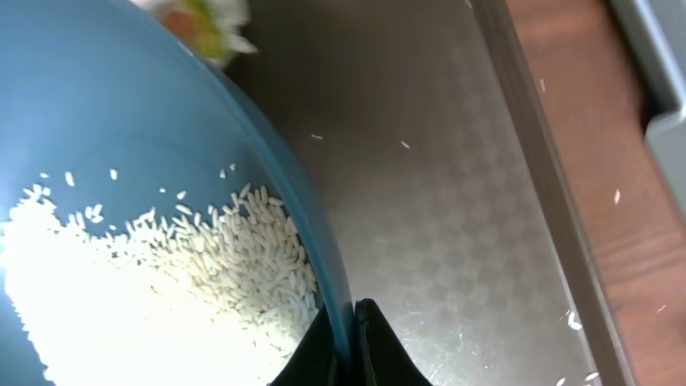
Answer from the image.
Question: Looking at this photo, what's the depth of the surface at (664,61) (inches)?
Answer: around 7.8 inches

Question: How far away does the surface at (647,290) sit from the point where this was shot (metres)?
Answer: around 0.228 metres

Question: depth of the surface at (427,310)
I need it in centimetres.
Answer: around 23.2 centimetres

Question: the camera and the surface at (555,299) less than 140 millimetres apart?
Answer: no

